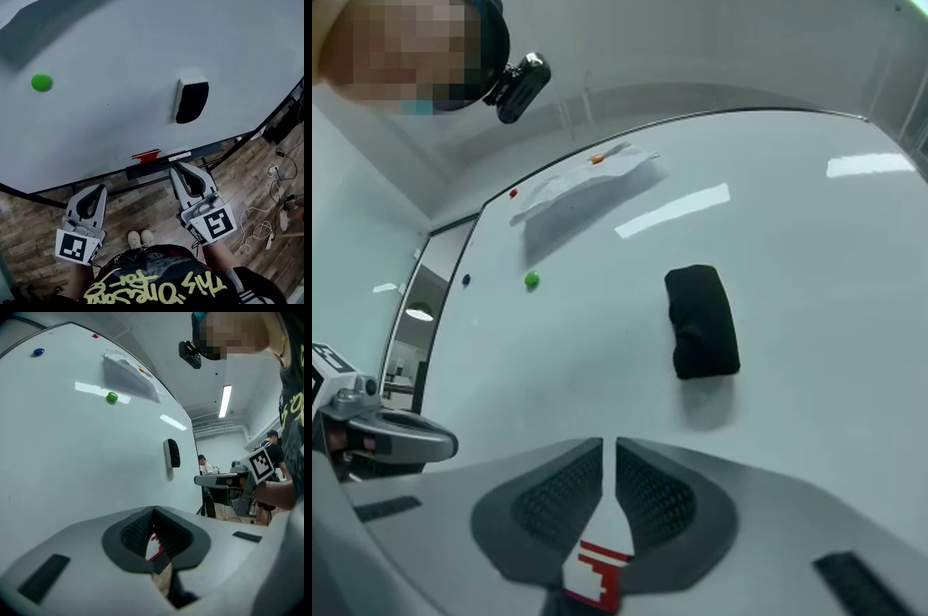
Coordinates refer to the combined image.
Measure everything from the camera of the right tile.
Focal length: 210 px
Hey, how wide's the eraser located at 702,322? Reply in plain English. Edge to edge, the eraser located at 702,322 spans 2.2 in.
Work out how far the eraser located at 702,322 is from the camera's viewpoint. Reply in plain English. Along the camera's viewing axis, the eraser located at 702,322 is 6.8 in out.
